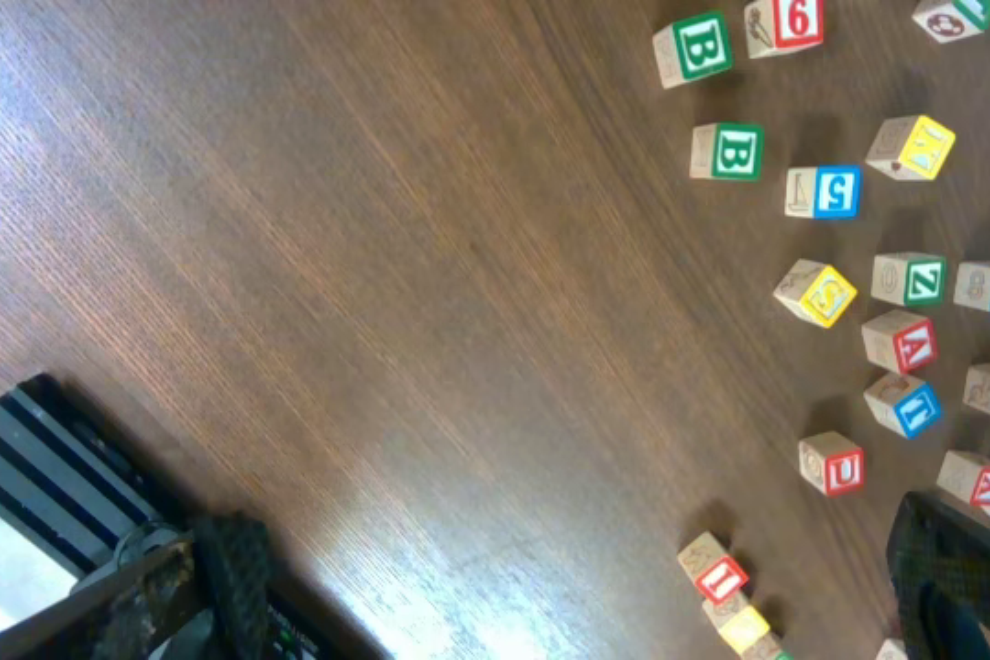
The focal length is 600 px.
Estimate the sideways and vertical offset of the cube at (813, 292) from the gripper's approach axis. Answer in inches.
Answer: 6.2 inches to the right, then 2.7 inches down
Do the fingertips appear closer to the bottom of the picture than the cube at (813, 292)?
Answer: yes
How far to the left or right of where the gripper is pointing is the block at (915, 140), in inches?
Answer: 8.5 inches to the right
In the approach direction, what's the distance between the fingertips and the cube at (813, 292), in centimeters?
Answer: 27.4 centimeters
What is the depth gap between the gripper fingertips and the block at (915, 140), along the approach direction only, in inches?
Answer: 12.0 inches
